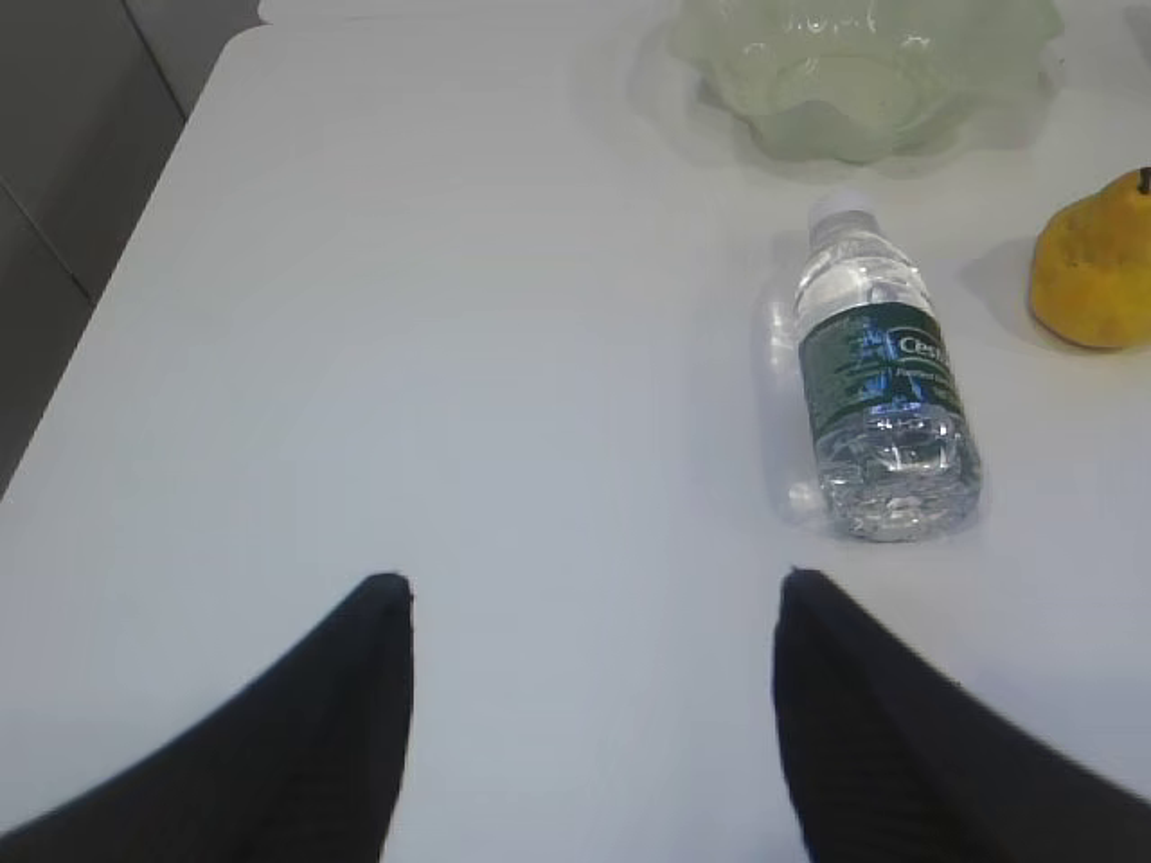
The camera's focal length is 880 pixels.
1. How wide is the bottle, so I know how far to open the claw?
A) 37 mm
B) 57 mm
B) 57 mm
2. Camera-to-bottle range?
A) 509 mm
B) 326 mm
B) 326 mm
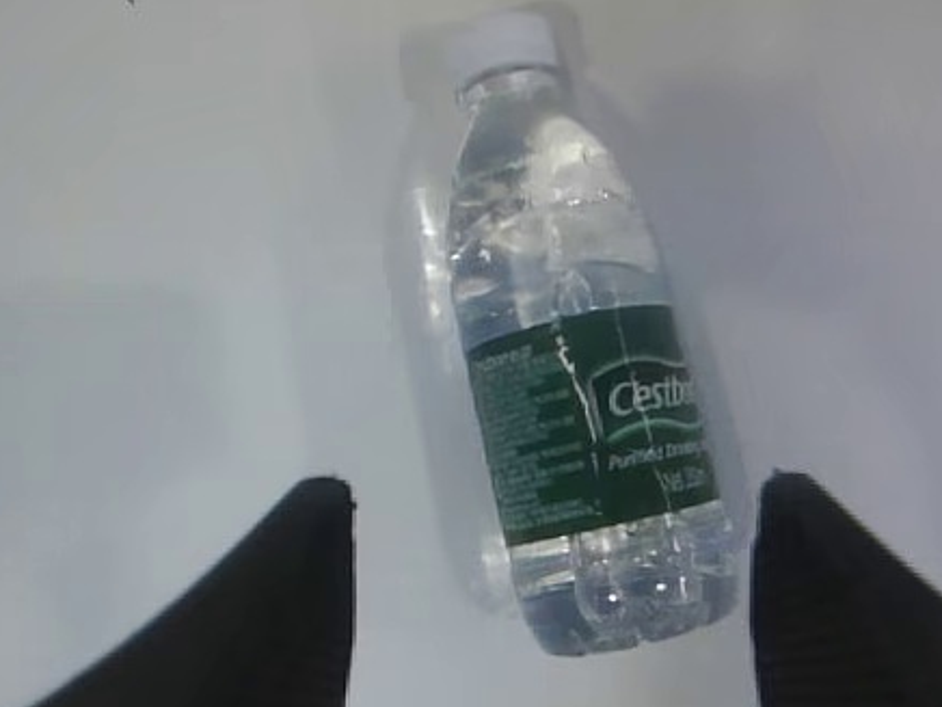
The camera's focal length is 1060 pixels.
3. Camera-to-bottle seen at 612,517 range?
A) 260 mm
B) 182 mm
A) 260 mm
